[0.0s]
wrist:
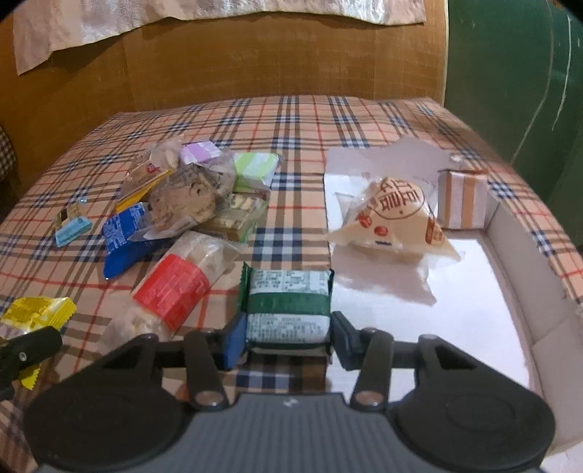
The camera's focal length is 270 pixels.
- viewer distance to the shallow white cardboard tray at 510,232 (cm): 19.7
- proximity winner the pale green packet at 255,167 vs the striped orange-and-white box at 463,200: striped orange-and-white box
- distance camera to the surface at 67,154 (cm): 44.5
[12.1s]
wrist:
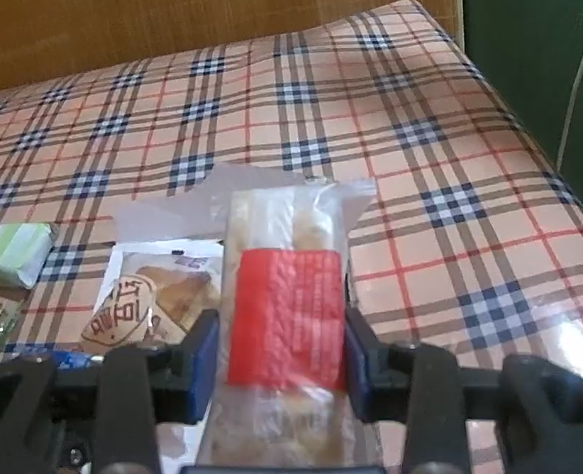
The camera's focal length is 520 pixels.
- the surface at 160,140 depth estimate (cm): 51.4
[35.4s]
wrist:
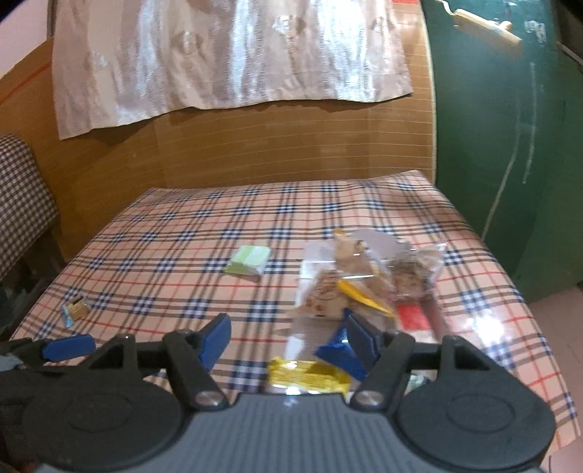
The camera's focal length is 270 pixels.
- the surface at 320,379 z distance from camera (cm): 23.8
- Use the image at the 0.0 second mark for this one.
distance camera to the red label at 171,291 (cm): 17.8
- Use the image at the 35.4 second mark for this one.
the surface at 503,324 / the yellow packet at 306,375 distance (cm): 26.7
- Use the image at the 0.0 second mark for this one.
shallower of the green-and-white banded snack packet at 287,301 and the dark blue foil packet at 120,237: green-and-white banded snack packet
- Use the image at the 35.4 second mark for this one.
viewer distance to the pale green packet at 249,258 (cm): 42.1
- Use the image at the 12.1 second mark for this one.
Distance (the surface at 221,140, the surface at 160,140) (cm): 6.6
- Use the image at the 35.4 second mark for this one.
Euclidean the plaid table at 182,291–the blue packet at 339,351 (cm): 26.4
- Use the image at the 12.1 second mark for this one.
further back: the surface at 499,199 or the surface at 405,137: surface at 405,137
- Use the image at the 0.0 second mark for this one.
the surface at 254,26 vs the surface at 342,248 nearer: surface at 342,248
